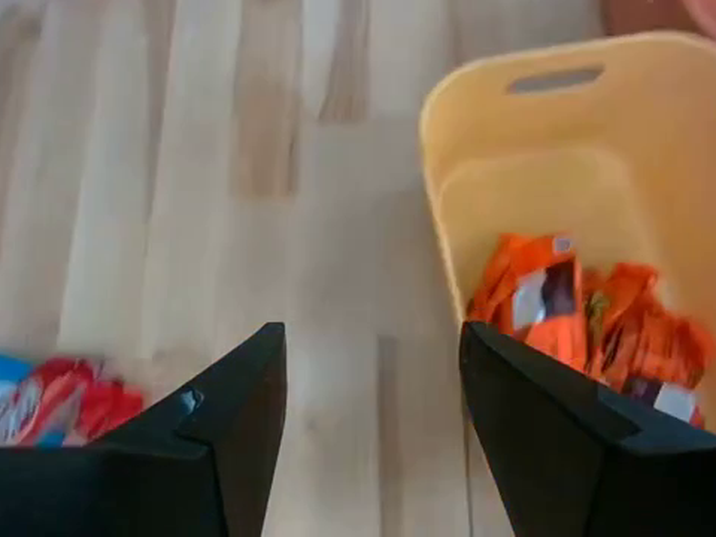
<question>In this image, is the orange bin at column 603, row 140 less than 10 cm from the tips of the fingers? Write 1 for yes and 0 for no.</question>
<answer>0</answer>
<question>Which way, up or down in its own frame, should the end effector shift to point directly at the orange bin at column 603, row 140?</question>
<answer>up</answer>
